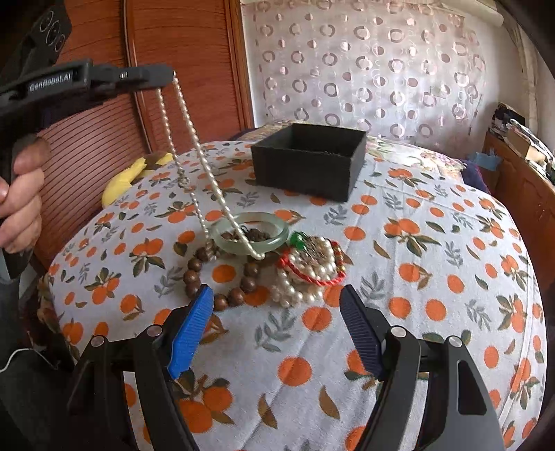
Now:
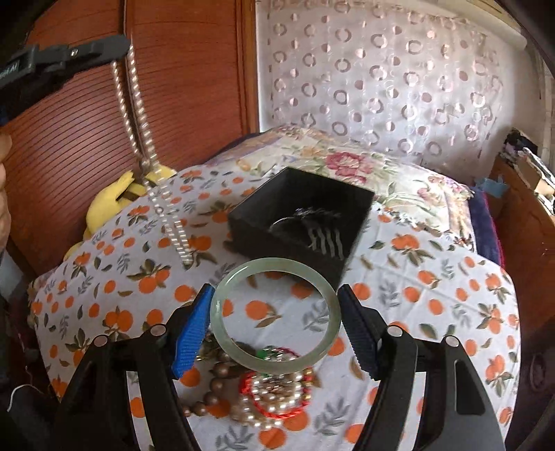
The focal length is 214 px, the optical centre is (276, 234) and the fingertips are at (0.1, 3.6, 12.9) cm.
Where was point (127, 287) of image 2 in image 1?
[156, 223]
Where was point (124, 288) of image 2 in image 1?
[152, 225]
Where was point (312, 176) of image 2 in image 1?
[314, 127]
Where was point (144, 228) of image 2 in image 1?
[167, 184]
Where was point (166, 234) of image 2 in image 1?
[190, 184]
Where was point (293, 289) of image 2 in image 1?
[311, 200]
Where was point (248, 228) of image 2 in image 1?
[270, 151]
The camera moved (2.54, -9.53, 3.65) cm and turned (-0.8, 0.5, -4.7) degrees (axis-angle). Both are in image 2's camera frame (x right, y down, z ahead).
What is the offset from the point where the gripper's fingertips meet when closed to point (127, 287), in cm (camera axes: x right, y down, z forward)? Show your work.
Match in image 1: (156, 223)
Lens distortion: too large to triangulate
Depth: about 20.9 cm
Right of the camera: about -18.3 cm
Down from the camera: about 6.5 cm
From the fingertips = (right, down, depth) - fingertips = (-18.3, 6.5, 20.9) - (0.1, 3.6, 12.9) = (-18.4, 2.9, 8.0) cm
If I closed now, would that point be between the fingertips? no
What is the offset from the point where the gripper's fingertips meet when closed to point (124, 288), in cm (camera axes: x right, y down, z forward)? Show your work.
Match in image 1: (152, 225)
Lens distortion: too large to triangulate
Depth: about 20.7 cm
Right of the camera: about -18.7 cm
Down from the camera: about 6.7 cm
From the fingertips = (right, down, depth) - fingertips = (-18.7, 6.7, 20.7) - (0.1, 3.6, 12.9) = (-18.8, 3.1, 7.8) cm
If I closed now, would that point be between the fingertips? no
